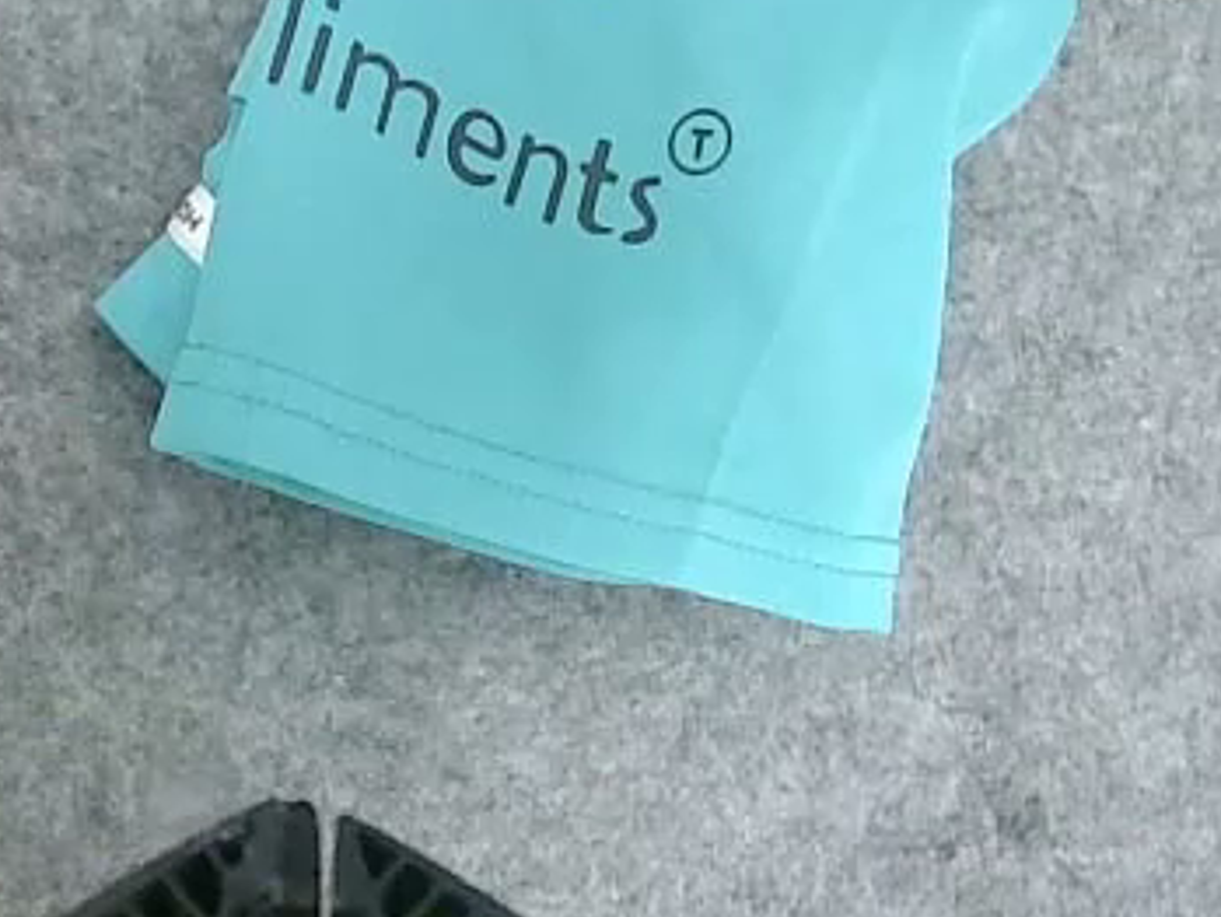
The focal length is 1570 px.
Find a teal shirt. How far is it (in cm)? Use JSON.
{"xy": [631, 50], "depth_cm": 28.8}
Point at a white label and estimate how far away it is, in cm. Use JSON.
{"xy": [197, 215], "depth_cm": 26.6}
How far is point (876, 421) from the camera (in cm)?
29.1
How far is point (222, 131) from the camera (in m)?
0.286
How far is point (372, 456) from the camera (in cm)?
26.6
